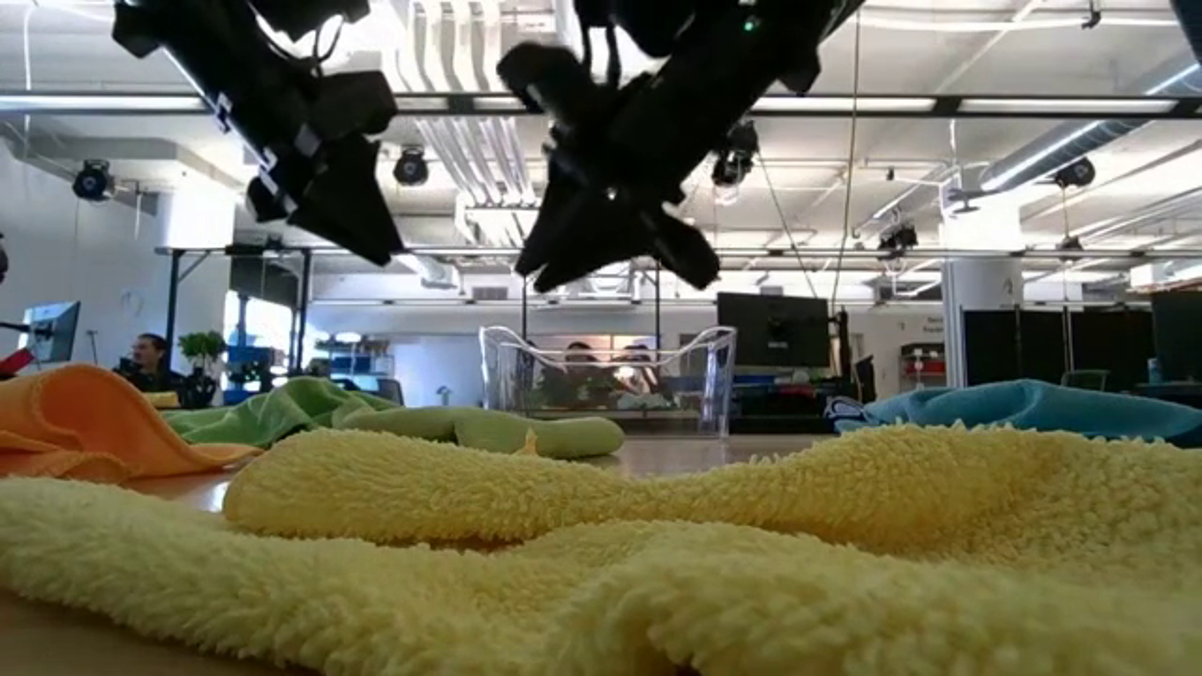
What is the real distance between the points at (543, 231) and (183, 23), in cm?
27.0
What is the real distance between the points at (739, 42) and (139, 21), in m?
0.376
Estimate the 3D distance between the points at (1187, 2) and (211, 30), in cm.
62.7
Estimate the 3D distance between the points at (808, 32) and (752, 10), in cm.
5.4
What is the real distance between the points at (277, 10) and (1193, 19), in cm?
60.1
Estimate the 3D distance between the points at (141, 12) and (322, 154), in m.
0.136
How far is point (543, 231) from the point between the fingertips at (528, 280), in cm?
3.4
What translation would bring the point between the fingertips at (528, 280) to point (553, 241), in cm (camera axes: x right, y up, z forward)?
1.7, 2.1, -2.3
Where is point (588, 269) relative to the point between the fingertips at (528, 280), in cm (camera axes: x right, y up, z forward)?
3.7, 0.7, -0.2
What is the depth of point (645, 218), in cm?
39.0
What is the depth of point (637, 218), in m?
0.381
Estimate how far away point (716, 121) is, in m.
0.359
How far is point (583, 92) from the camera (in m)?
0.308
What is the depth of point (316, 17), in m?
0.427
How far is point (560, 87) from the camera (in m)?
0.301
